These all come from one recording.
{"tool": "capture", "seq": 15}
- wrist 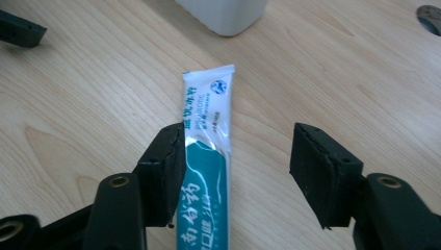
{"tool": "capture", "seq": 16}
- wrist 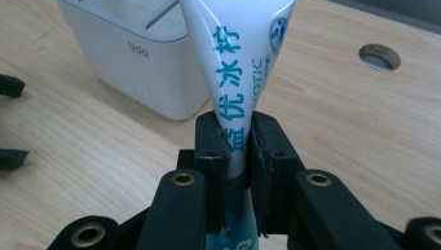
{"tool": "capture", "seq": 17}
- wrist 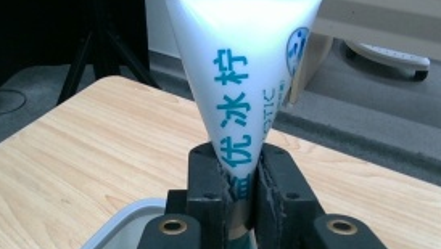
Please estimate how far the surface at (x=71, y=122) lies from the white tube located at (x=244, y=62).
39.7 centimetres.
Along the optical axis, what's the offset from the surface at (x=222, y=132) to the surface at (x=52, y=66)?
168.7 centimetres.
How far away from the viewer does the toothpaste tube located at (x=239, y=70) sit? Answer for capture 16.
8.2 centimetres.
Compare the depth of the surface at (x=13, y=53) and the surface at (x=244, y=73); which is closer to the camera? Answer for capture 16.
The surface at (x=244, y=73).
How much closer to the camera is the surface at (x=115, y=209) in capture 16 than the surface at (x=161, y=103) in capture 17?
22.3 centimetres.
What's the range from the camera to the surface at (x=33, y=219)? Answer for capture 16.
23.7 centimetres.
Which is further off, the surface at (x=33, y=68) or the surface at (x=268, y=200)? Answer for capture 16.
The surface at (x=33, y=68).
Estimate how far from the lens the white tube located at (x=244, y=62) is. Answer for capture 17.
8.0 centimetres.
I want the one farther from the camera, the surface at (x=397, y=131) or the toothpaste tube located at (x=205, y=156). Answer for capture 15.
The surface at (x=397, y=131).
